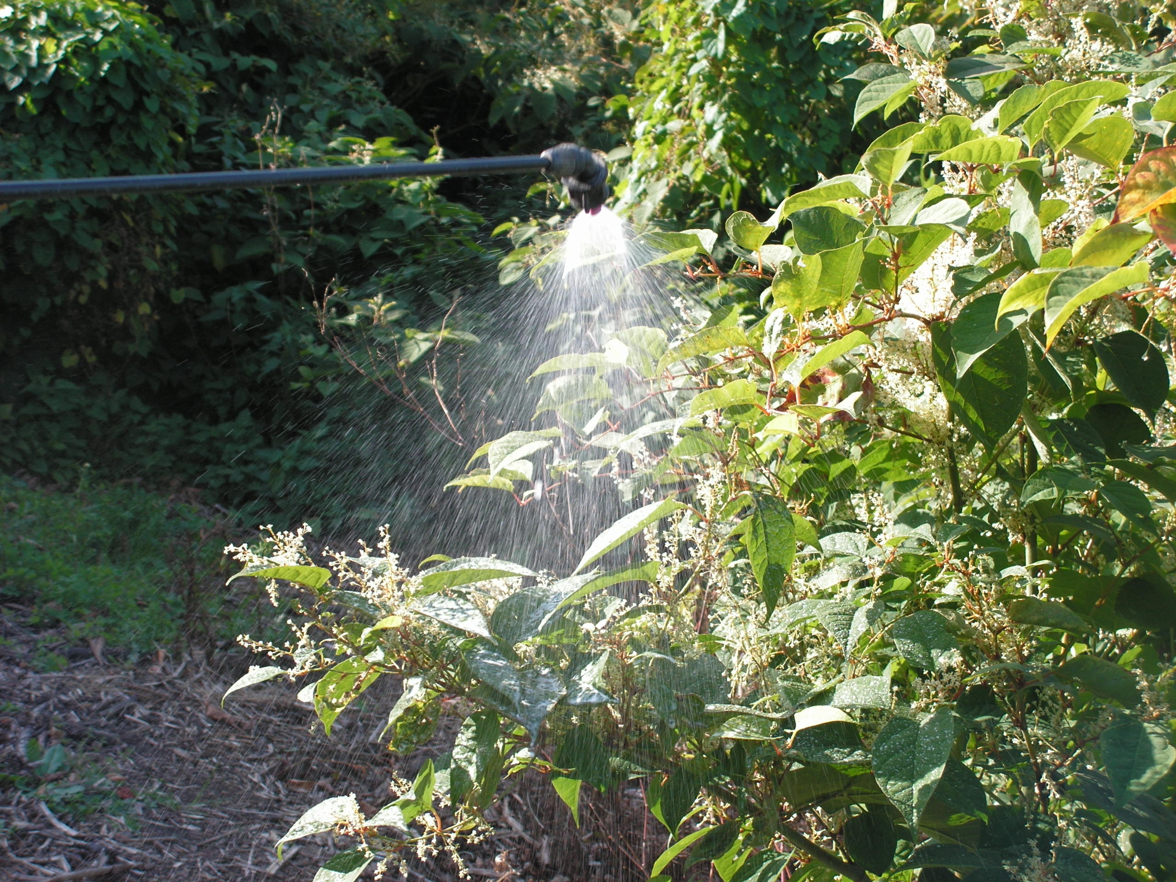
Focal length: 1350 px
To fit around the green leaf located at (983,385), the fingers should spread 7.9 cm.
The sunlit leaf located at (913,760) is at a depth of 113.8 cm.
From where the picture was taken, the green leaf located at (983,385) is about 121.1 cm away.
